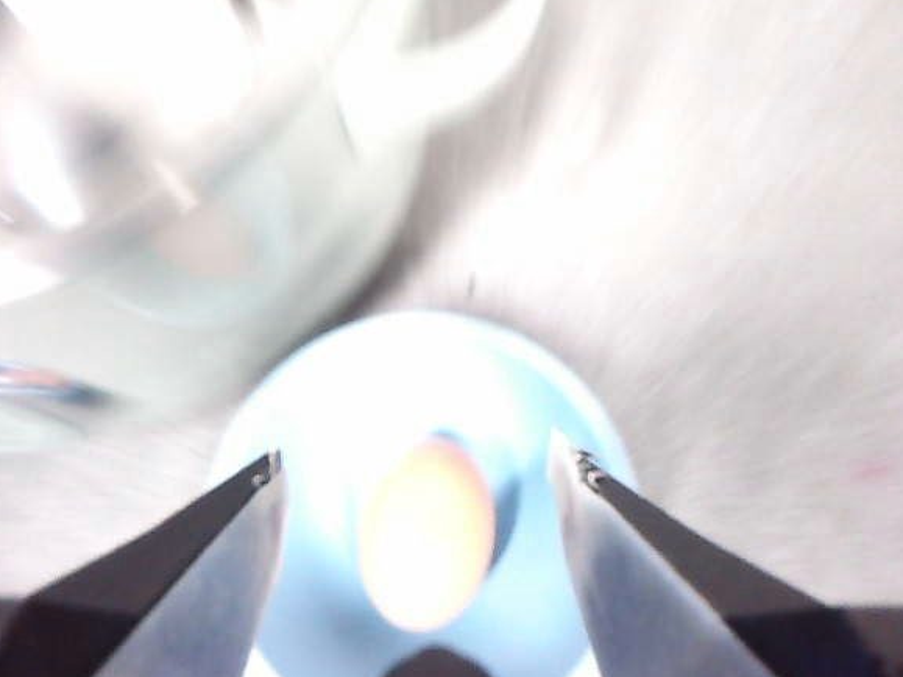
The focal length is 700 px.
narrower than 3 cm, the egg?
No
